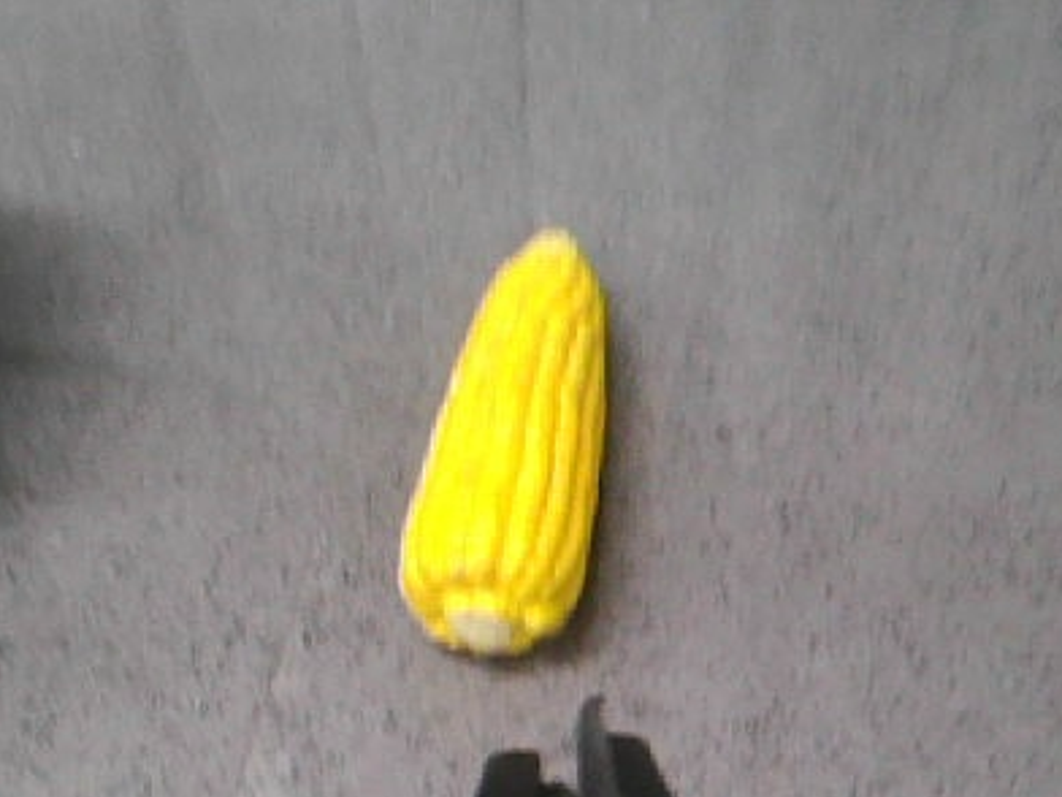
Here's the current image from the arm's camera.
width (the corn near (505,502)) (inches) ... 1.9
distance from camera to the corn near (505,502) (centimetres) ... 35.9
